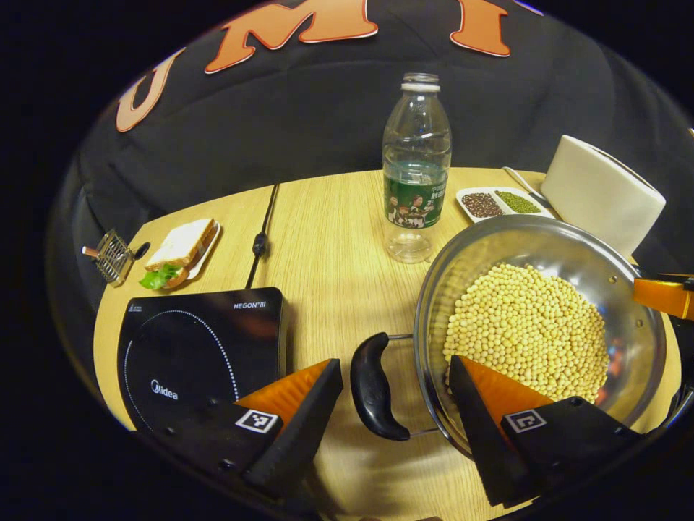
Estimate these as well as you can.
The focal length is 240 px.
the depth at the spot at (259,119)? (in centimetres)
~35.8 centimetres
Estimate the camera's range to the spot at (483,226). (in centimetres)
~17.5 centimetres
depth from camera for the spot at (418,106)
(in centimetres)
~13.0 centimetres
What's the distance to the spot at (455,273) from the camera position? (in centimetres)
~17.9 centimetres
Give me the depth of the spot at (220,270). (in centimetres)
~29.6 centimetres
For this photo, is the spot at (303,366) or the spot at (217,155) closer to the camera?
The spot at (303,366)
